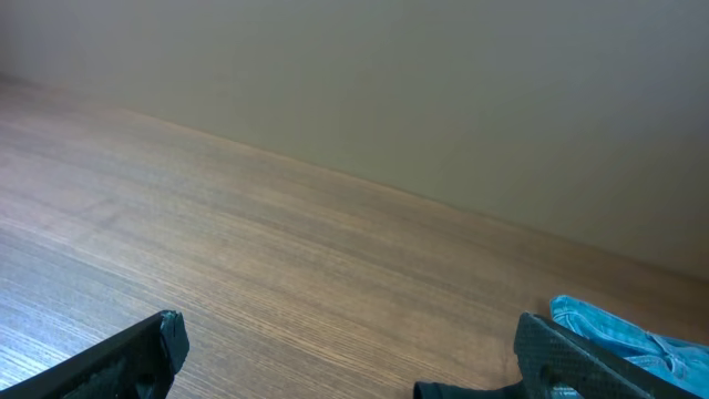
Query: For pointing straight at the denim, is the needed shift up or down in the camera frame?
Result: down
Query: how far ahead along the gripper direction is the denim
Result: ~16.2 cm
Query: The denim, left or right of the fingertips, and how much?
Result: 28.8 cm right
